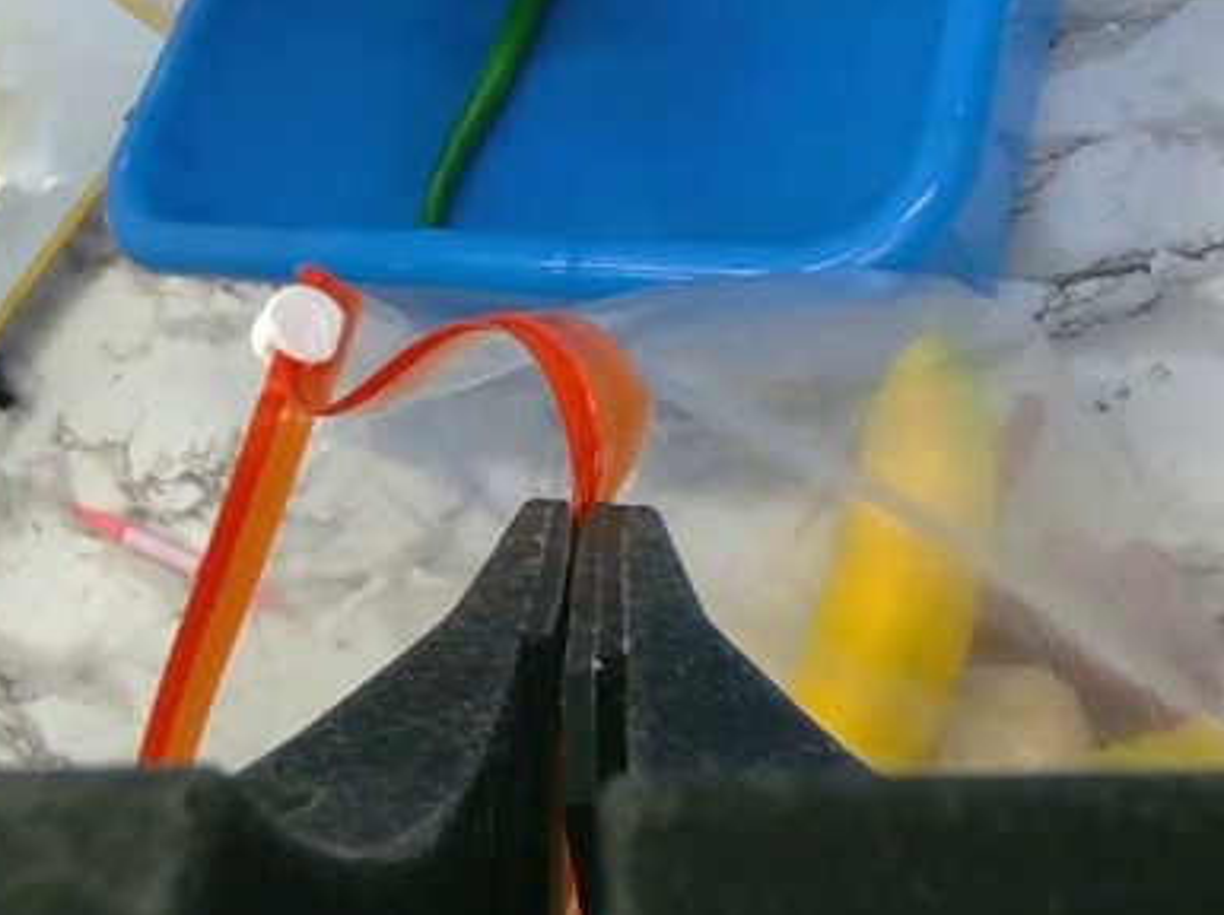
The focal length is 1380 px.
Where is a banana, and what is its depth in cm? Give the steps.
Position in the image: (898, 602)
Endpoints: (841, 530), (970, 566)
Apparent size = sqrt((970 - 841)^2 + (566 - 530)^2) = 134 px
Real size: about 3.3 cm
Distance = focal length * real size / apparent size = 1380 * 3.3 / 134 = 34.0 cm
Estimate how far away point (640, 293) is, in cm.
33.8
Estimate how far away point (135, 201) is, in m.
0.466
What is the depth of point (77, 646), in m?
0.572
